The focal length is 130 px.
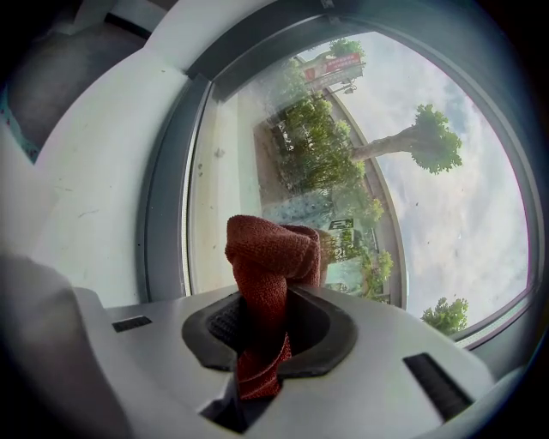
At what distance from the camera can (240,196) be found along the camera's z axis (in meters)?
0.581

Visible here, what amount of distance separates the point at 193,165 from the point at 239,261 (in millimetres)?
323

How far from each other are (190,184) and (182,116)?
23.1 cm

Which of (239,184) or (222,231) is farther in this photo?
(239,184)

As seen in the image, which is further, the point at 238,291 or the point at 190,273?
the point at 190,273

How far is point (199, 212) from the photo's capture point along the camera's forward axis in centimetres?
38.0

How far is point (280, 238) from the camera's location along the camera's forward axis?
0.286 feet

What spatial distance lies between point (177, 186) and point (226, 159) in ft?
1.149

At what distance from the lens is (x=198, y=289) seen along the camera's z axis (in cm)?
24.7

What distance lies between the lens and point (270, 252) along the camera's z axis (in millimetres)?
83

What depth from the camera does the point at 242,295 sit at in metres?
0.079

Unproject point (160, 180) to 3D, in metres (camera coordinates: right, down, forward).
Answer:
(-0.243, -0.080, 0.227)

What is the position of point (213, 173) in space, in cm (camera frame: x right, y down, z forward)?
(-22.7, -16.7, 46.2)

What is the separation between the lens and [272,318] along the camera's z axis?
0.076 metres

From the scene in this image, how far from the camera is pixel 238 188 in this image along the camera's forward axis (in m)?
0.581

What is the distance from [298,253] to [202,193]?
42.0 centimetres

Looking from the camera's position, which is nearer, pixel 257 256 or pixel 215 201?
pixel 257 256

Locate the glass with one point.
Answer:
(360, 162)

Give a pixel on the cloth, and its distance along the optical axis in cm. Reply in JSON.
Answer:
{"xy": [270, 254], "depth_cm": 8.3}
